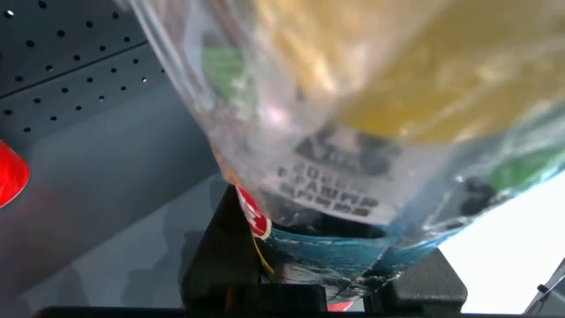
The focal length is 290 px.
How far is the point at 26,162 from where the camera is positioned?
263 millimetres

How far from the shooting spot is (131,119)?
30.3 centimetres

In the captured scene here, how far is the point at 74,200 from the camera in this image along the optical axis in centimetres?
24.6

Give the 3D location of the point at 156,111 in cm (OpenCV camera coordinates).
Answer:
(-13.7, -5.5, 31.2)

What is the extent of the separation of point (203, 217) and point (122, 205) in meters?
0.071

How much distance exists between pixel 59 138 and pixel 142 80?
102 millimetres

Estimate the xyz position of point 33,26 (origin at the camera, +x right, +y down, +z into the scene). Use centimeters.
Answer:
(-21.1, -11.5, 24.1)

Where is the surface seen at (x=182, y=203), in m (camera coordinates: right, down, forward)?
(-0.088, 0.036, 0.253)

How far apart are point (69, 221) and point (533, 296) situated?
1.487 feet

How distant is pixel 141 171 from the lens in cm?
26.7

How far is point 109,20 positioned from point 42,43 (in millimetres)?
59

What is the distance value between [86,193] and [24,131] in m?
0.100

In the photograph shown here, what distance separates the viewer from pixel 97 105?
303 mm

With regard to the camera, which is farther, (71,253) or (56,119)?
(56,119)

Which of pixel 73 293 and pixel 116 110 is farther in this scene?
pixel 116 110

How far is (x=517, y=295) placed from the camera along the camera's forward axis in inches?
11.58

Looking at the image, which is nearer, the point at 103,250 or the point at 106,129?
the point at 103,250

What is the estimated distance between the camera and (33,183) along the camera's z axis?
0.828ft

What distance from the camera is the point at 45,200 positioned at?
24.3 cm

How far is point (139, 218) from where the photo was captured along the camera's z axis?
242 mm

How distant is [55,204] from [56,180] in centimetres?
2.5
